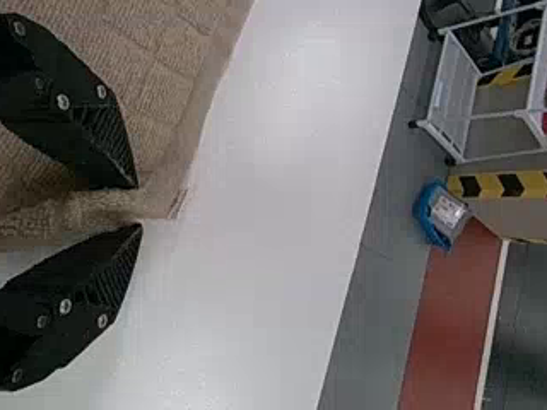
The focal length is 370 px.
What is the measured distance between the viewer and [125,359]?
0.615ft

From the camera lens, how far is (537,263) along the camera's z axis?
297.3 centimetres

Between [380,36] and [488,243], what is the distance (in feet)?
7.987

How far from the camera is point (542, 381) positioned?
3028 millimetres

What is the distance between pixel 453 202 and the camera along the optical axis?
5.942ft

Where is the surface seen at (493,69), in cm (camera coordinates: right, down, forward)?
(123.8, -76.8, 210.2)

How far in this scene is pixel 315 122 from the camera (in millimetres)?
267

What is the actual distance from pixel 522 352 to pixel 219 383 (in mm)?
3300

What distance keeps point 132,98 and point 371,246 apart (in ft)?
5.024

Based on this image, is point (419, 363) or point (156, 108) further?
point (419, 363)

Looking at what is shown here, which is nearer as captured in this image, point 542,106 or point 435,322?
point 542,106

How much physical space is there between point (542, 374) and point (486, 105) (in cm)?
240.1

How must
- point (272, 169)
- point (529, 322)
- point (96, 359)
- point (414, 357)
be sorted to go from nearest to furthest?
point (96, 359) → point (272, 169) → point (414, 357) → point (529, 322)

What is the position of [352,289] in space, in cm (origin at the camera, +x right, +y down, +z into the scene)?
(32.6, 34.8, 153.6)

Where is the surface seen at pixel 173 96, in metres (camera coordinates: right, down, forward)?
(-0.054, -0.059, 0.198)

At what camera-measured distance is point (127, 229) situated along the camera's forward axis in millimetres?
181

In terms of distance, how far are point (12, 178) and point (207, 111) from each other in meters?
0.104

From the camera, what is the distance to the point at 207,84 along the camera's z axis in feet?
0.696

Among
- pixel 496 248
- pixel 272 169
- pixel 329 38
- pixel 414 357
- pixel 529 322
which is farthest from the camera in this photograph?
pixel 529 322

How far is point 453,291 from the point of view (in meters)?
2.085

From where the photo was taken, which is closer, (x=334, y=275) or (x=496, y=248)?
(x=334, y=275)

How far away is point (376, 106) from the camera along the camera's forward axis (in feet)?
1.021

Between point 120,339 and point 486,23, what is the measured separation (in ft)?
9.094
